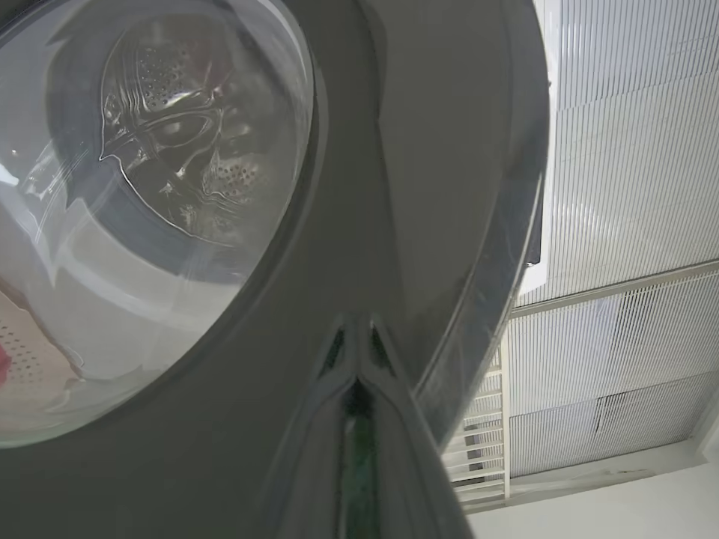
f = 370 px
> From the camera's point of view, is the spot at (606, 400) or the spot at (578, 288) farther away? Return JSON.
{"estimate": "spot at (606, 400)"}
> Can you tell how far the spot at (694, 153) is from the camera? Measure in m. Return JSON.
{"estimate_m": 1.23}
> Given the spot at (583, 338) and the spot at (520, 460), return the one farther from the camera. Return JSON.
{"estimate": "spot at (520, 460)"}
> what's the real distance the spot at (583, 338) to the spot at (659, 455)
Measure in m. Return JSON.
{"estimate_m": 1.20}
> quick q: the spot at (659, 455) under 5 meters from the cam? Return JSON.
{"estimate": true}
> What is the distance between the spot at (606, 400) and the spot at (694, 153), measured point to point? Measure in m. Return JSON.
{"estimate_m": 1.32}
> What's the distance from my viewpoint to the spot at (574, 512)? Measure in m. Return JSON.
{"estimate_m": 2.06}
